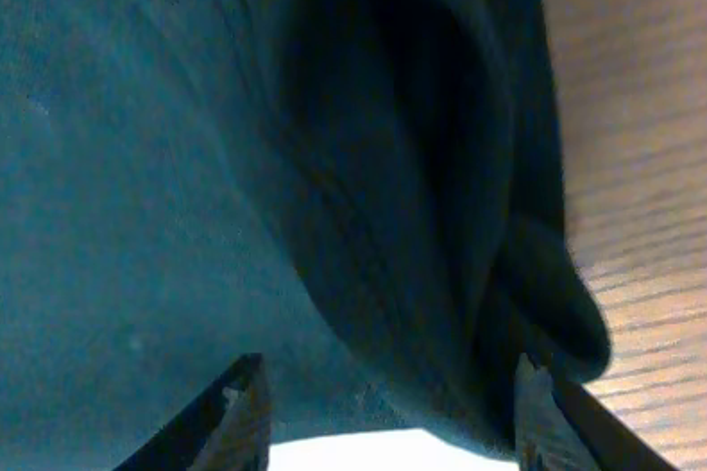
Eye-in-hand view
Question: what correction lines the end effector up with the navy garment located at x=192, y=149? horizontal and vertical
Answer: That's 1.6 in to the left and 1.1 in up.

Question: If the end effector travels 1 in straight along where it's pointed, does it stop short of the navy garment?
Answer: yes

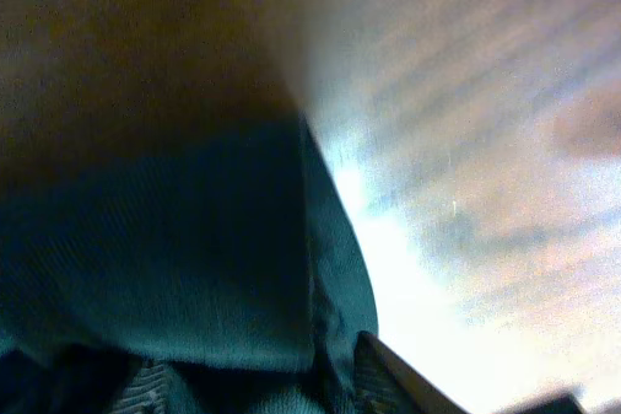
Question: what correction lines the end effector up with the navy garment located at x=181, y=259? horizontal and vertical
Answer: That's 0.6 in to the left and 1.1 in up.

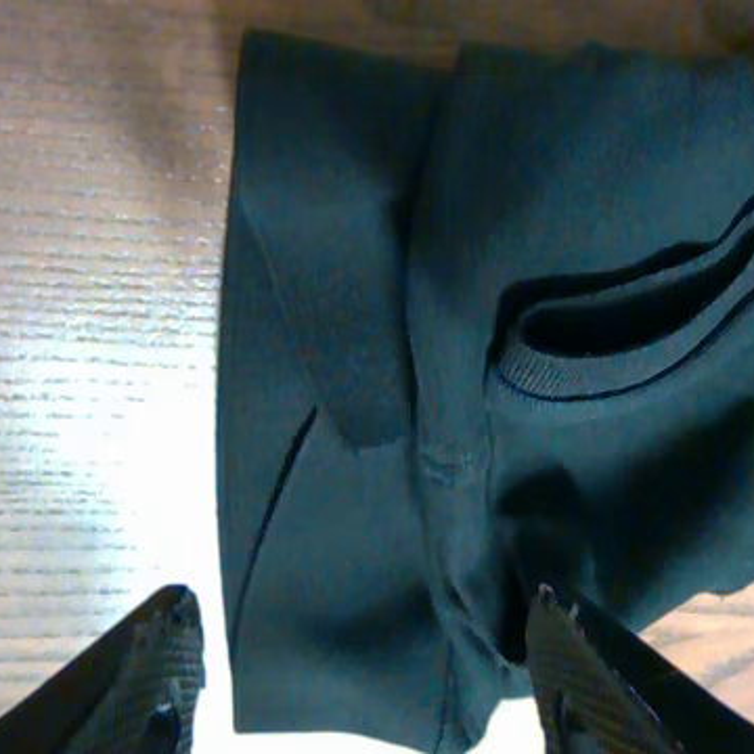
Question: what correction lines the end effector up with the black garment located at x=625, y=348? horizontal and vertical
Answer: That's 2.5 in to the right and 0.2 in up.

